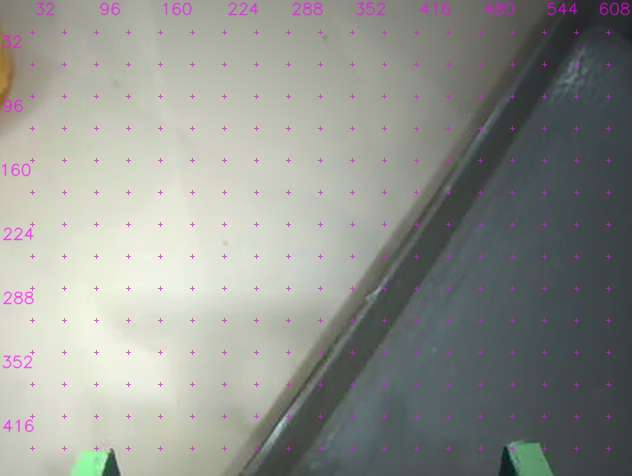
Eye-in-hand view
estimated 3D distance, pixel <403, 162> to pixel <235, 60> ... 3.2 inches
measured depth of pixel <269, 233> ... 10.0 inches
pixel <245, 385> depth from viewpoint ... 9.5 inches
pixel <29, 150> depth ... 9.6 inches
